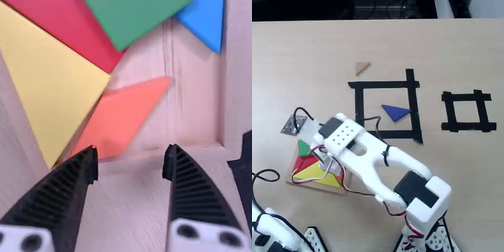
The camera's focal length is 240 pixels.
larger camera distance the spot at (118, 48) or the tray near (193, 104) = tray near (193, 104)
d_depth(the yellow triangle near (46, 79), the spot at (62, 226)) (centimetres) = 3
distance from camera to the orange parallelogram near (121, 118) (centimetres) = 13
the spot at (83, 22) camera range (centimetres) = 11
